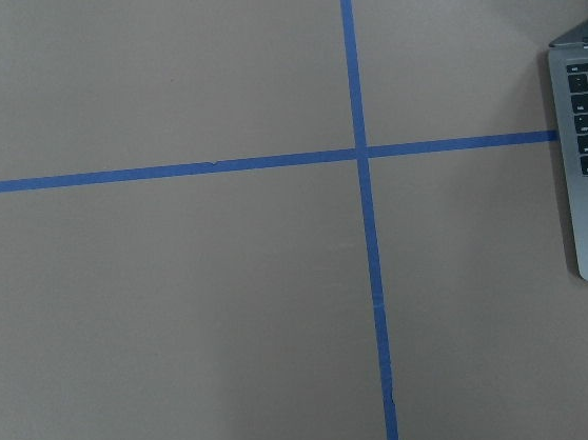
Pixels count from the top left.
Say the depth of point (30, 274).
Roughly 16.7 inches.
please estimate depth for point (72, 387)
Roughly 16.5 inches.
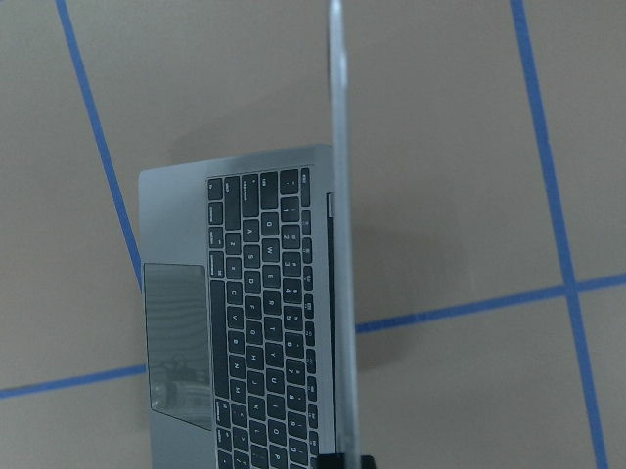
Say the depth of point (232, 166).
Roughly 12.0 inches.
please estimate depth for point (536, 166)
Roughly 15.5 inches.
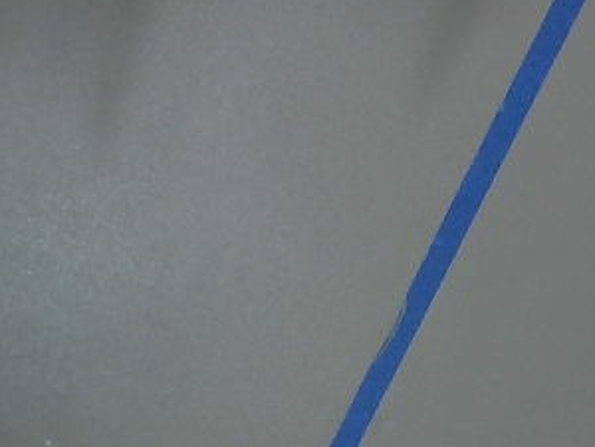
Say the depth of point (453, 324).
Roughly 12.6 inches.
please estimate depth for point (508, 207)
Roughly 12.2 inches.
